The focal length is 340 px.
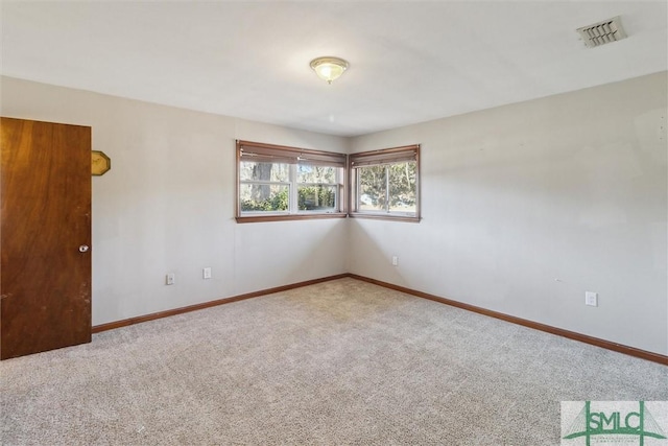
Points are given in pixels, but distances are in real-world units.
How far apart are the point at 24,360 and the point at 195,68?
2700 mm

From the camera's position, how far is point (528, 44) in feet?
7.37

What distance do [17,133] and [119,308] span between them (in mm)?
1784

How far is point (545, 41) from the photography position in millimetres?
2203

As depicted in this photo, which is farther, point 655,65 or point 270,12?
point 655,65

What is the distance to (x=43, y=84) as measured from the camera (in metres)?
2.98

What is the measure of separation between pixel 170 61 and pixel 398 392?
2886 millimetres

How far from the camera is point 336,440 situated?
1833 millimetres

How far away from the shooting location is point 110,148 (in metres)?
3.33

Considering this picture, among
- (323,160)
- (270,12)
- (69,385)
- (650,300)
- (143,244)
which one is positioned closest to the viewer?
(270,12)

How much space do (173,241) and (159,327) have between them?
924 millimetres

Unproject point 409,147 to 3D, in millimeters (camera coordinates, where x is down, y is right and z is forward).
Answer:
(-1026, 1033, 4613)

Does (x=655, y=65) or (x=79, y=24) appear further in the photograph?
(x=655, y=65)

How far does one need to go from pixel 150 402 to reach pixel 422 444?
66.1 inches

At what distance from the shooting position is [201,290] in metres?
4.03

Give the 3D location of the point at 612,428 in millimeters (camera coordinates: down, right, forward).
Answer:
(1189, 1609, 1954)

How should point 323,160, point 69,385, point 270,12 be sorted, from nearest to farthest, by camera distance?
point 270,12 → point 69,385 → point 323,160

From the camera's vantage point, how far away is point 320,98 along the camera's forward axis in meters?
3.45

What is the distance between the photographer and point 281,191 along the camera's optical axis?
16.0ft

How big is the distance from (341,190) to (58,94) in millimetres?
3685

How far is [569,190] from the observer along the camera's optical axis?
3.21 metres

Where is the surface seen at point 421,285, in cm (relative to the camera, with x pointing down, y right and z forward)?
(84, 117, 455)

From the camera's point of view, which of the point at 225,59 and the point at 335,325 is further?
the point at 335,325
